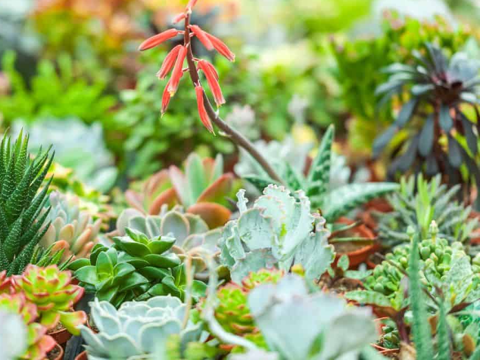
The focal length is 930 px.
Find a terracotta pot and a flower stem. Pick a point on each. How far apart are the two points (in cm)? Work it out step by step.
Terracotta pot: pixel (360, 251), depth ≈ 81.3 cm
Flower stem: pixel (219, 120), depth ≈ 71.4 cm
Difference across the image ≈ 17.3 cm
Depth difference = 81.3 − 71.4 = 9.9 cm
Straight-line distance = √(difference across the image² + depth difference²) = √(17.3² + 9.9²) = 19.9 cm
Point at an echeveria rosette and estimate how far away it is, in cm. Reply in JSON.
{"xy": [275, 235], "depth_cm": 70.5}
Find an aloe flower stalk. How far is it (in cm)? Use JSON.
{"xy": [194, 74], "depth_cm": 69.7}
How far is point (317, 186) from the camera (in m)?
0.82
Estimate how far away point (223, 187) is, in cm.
84.6
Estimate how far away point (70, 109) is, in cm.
107.7
